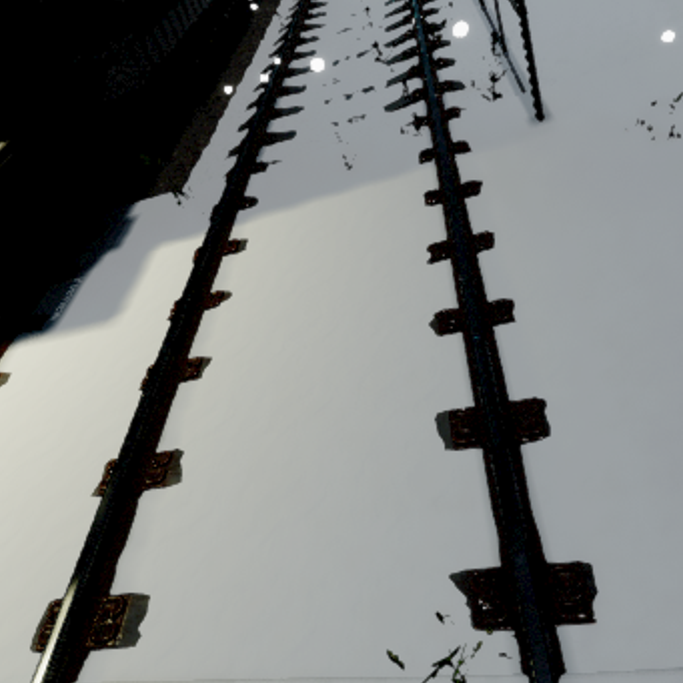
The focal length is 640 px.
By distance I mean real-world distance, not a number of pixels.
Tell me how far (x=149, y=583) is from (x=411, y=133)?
4591mm

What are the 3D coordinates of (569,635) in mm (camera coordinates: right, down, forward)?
(816, 1044, 2675)

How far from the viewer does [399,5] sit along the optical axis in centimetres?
991

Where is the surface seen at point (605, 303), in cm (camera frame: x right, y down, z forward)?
(147, -25, 381)

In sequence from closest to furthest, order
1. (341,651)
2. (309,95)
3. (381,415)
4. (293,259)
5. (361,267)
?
1. (341,651)
2. (381,415)
3. (361,267)
4. (293,259)
5. (309,95)

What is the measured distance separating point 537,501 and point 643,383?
0.84 meters

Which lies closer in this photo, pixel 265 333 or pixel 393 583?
pixel 393 583

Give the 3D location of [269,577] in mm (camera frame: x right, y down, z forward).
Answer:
(-358, 1068, 3198)

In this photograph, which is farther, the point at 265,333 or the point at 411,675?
the point at 265,333

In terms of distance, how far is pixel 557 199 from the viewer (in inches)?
183

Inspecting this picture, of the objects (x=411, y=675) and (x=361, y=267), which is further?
(x=361, y=267)

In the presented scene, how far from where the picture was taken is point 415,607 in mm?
2899

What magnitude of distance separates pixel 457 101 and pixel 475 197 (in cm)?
204

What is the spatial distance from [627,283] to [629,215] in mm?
679

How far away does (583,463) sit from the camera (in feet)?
10.3

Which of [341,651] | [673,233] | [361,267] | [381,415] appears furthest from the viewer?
[361,267]

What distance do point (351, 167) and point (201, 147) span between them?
3.14 m

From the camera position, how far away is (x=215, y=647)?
119 inches

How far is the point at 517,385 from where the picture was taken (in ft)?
11.7

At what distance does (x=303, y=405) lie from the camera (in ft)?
12.8

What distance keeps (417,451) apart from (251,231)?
2966mm

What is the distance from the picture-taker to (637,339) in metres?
3.56

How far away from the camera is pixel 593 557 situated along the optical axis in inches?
112
